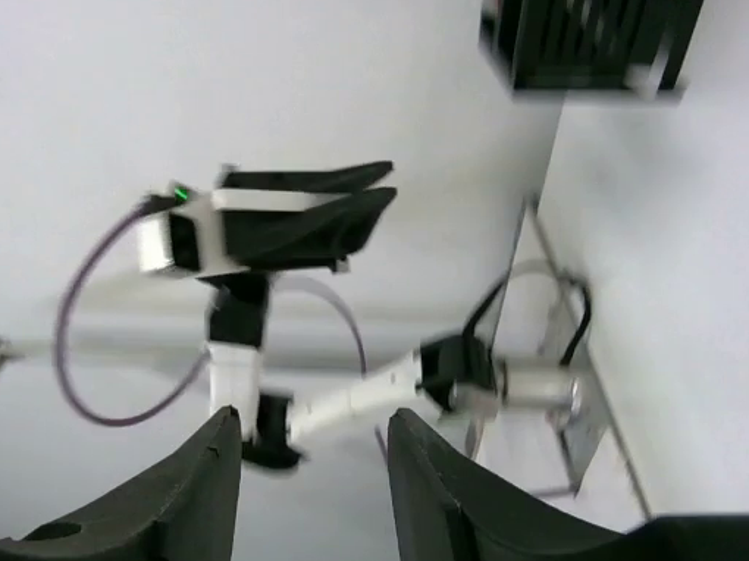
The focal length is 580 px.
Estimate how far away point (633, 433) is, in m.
0.508
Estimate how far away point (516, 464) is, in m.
0.869
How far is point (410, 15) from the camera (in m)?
0.743
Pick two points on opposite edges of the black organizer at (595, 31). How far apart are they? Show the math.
Physical size: about 18.2 cm
Edges: (482, 36), (690, 36)
Size in the image = 690 - 482 = 208 px
